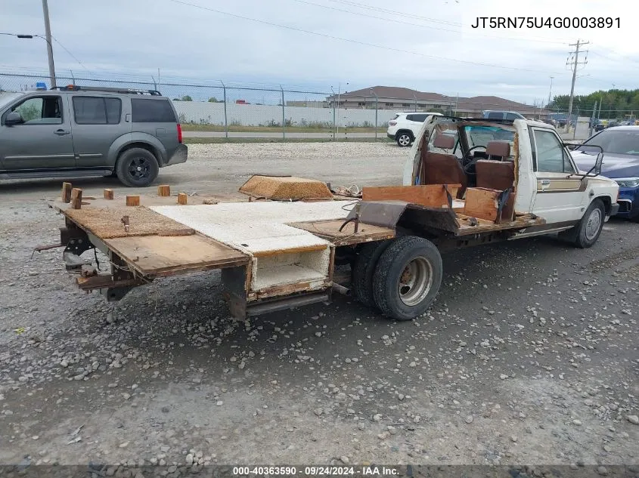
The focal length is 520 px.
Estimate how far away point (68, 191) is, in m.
4.852
